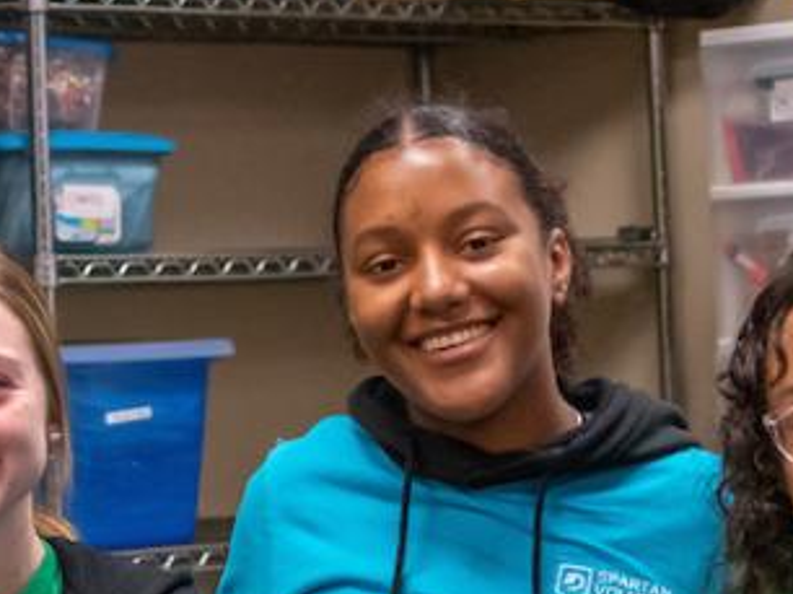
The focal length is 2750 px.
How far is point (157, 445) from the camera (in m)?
3.686
